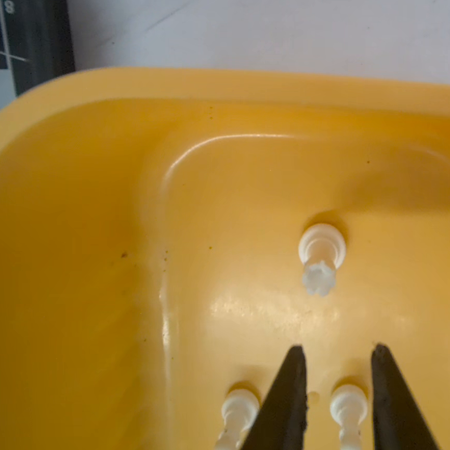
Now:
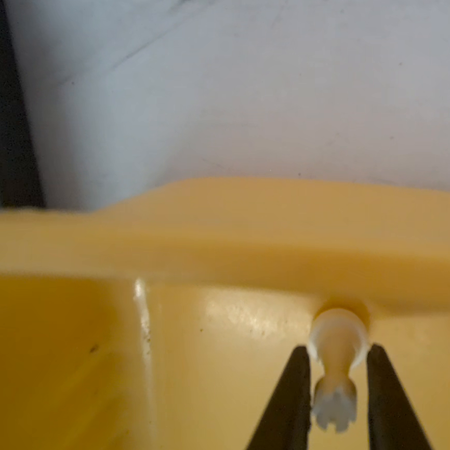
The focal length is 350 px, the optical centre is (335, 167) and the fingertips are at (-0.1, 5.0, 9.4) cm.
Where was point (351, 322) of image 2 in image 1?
[333, 234]
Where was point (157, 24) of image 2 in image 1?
out of view
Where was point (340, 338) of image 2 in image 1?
[324, 242]
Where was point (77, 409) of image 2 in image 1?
[110, 303]
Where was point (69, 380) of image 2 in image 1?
[106, 276]
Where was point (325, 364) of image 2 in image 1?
[311, 255]
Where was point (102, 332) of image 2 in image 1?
[130, 244]
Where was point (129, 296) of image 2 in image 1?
[153, 219]
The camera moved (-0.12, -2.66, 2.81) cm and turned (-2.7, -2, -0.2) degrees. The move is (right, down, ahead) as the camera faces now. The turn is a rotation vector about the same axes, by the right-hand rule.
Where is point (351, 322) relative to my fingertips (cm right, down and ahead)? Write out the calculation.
Same point in image 1: (333, 234)
Lens distortion: small
Corrected for the turn = (333, 234) rotated by (2.7, 2, 0.2) degrees = (345, 217)
Disparity in y = 217 - 322 = -105 px
Pixels from centre = 217 - 167 = 50 px
Depth = (focal length * move down - pixels from centre * move ahead) / disparity = (350 * (-2.66) - 50 * 2.81) / (-105) = (-931 - 140.5) / (-105) = -1071.5 / (-105) = 10.2 cm
Right of the camera: about 0.5 cm
Down from the camera: about 4.3 cm
From the fingertips = (right, down, depth) - fingertips = (0.5, 4.3, 10.2) - (-0.1, 5.0, 9.4) = (0.6, -0.7, 0.8) cm
Between the fingers? maybe
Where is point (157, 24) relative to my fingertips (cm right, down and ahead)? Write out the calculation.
Same point in image 1: out of view, so can't triangulate
Depth by eye: about 9.6 cm
Right of the camera: about -4.9 cm
Down from the camera: about -3.7 cm
From the fingertips = (right, down, depth) - fingertips = (-4.9, -3.7, 9.6) - (-0.1, 5.0, 9.4) = (-4.8, -8.7, 0.2) cm
Between the fingers? no
